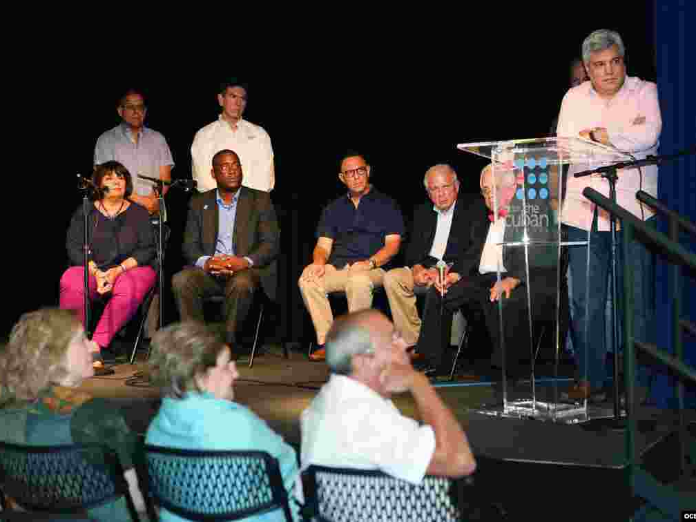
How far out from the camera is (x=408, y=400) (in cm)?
437

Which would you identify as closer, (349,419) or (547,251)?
(349,419)

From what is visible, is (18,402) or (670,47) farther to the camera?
(670,47)

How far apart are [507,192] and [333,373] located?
74.2 inches

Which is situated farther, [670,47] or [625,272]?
[670,47]

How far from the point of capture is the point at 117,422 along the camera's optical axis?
230 centimetres

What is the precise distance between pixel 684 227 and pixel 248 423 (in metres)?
1.98

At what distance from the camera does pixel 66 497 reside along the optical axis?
88.4 inches

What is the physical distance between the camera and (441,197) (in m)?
5.71

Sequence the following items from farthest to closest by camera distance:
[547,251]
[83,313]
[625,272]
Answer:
1. [83,313]
2. [547,251]
3. [625,272]

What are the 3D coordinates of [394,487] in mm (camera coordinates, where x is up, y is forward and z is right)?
(-460, 1944, 95)

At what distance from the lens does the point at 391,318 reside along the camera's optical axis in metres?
6.18

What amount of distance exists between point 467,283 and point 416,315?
0.52 meters

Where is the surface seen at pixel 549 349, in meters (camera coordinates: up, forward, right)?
(-0.56, 6.02, 1.26)

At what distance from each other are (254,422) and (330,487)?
338mm

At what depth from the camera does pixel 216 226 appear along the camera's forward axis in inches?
241

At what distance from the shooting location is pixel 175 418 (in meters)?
2.24

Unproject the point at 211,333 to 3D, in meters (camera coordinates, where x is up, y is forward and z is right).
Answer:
(-0.18, 2.33, -0.33)

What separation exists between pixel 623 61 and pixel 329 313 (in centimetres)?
241

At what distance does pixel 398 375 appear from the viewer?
211 cm

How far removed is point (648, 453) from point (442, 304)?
82.9 inches

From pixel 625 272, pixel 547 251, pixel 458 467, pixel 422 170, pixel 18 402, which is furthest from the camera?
pixel 422 170

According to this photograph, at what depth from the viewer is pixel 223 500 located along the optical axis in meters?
2.07
